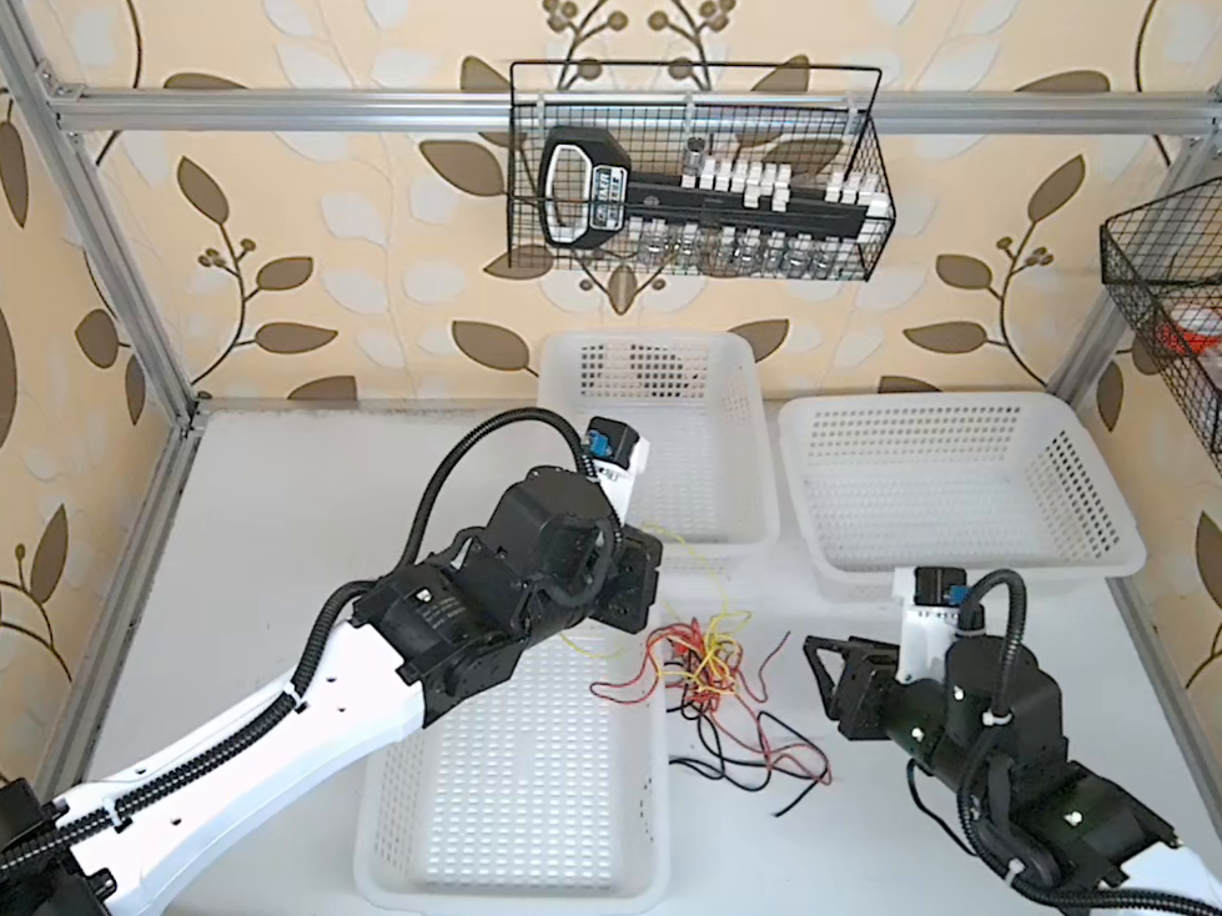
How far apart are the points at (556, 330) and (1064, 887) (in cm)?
81.2
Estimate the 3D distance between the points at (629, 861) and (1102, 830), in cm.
40.3
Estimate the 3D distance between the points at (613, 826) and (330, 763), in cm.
45.4
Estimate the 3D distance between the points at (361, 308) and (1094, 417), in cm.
95.0
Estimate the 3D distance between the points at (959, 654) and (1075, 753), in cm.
41.0
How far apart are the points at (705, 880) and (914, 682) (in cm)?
29.4
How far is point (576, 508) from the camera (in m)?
0.539
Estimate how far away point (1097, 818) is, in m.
0.569
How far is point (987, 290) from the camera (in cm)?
112.3
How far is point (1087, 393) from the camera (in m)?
1.200
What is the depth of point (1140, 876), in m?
0.536
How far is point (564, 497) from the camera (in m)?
0.545
